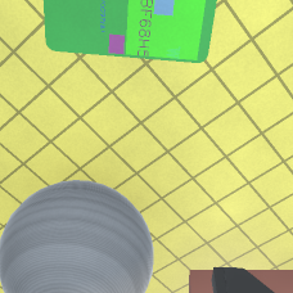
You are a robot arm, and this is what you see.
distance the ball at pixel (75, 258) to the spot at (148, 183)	5.4 centimetres
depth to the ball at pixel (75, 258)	13.7 centimetres
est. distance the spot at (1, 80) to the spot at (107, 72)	3.7 centimetres
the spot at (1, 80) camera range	16.1 centimetres
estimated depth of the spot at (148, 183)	18.1 centimetres
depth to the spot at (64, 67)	15.8 centimetres
